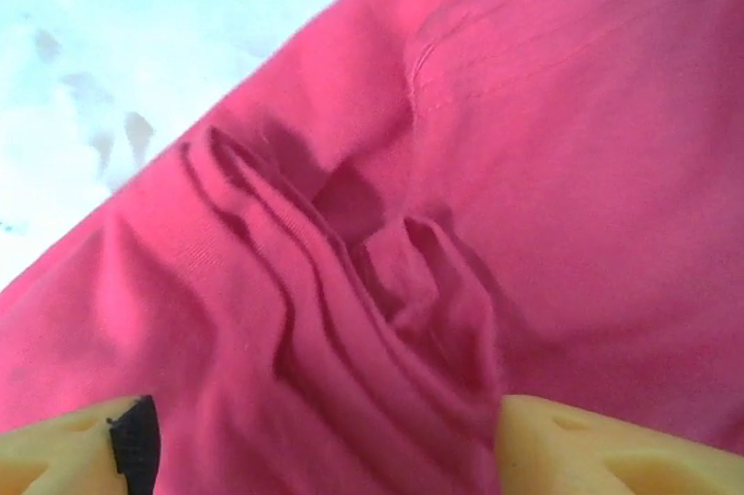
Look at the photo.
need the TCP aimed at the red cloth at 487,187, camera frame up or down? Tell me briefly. Up in the wrist-cam view.
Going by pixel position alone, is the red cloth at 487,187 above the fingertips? Yes.
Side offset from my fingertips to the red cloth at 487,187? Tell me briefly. It's 1.5 inches right.
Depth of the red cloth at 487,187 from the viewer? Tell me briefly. I'd estimate 5.1 inches.
